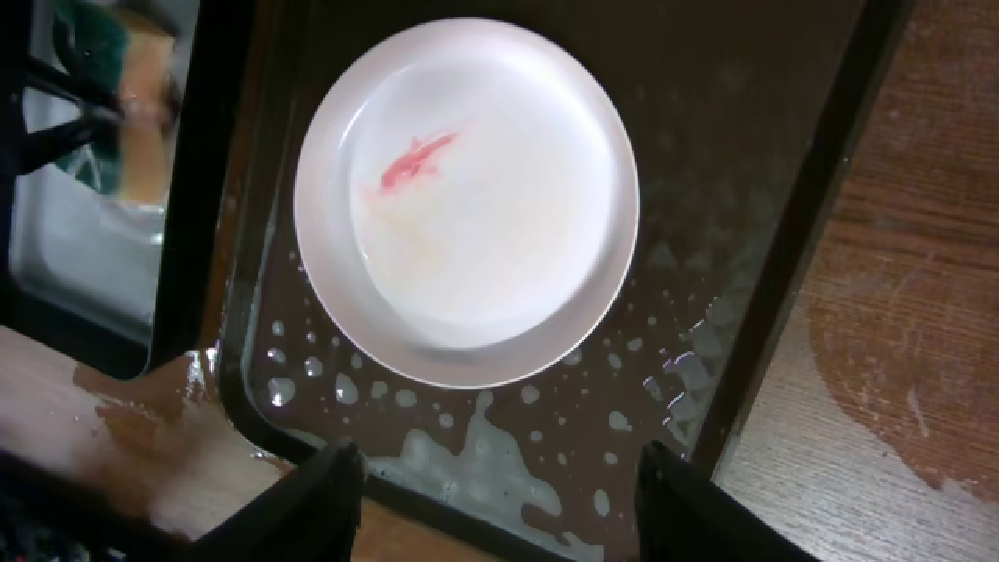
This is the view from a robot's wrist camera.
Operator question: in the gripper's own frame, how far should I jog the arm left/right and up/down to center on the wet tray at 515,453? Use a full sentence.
To line the gripper up with the wet tray at 515,453 in its own frame, it should move 1.1 centimetres right and 13.9 centimetres down.
